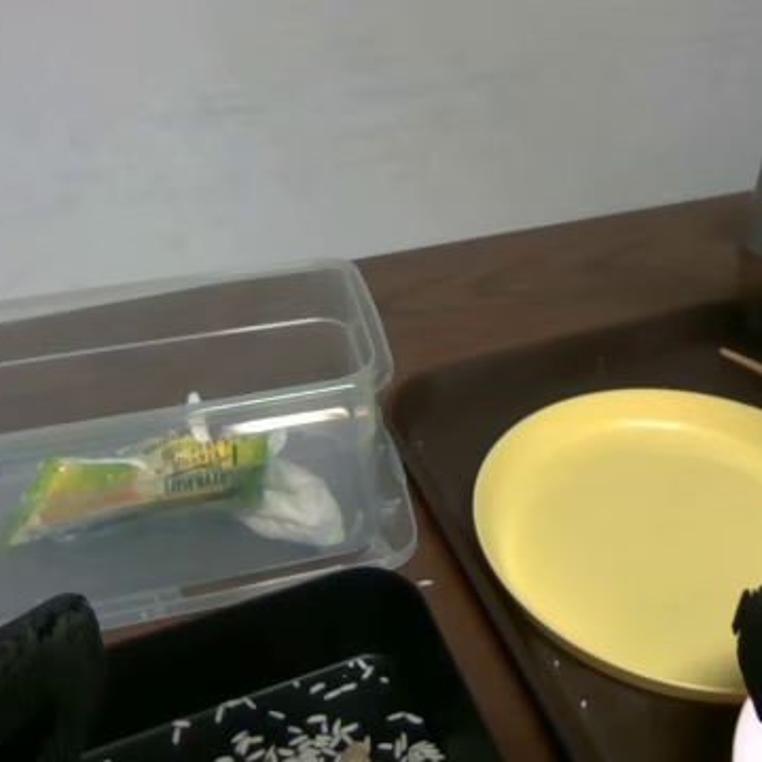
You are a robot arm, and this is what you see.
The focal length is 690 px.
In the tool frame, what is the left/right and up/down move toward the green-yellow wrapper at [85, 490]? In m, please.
Go 0.160 metres to the left and 0.123 metres down.
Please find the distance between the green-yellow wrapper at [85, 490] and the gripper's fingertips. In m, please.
It's 0.289 metres.
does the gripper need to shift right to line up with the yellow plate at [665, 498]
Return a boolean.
True
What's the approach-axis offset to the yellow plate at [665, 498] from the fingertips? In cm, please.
Approx. 20.8 centimetres.
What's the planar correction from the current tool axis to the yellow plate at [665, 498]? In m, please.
The in-plane displacement from the gripper axis to the yellow plate at [665, 498] amounts to 0.124 metres to the right and 0.128 metres down.
